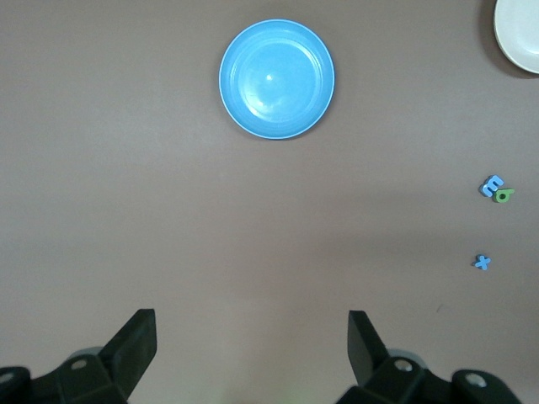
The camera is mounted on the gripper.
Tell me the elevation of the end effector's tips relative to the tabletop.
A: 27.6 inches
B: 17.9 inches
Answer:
B
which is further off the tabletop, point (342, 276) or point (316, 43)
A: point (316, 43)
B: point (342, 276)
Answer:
A
